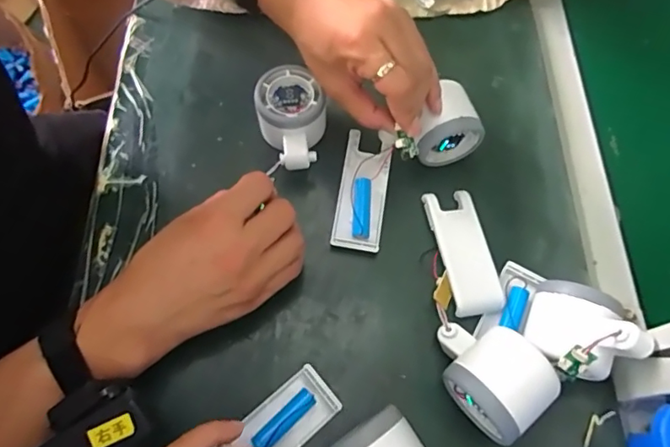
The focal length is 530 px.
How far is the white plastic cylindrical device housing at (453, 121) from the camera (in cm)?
44.8
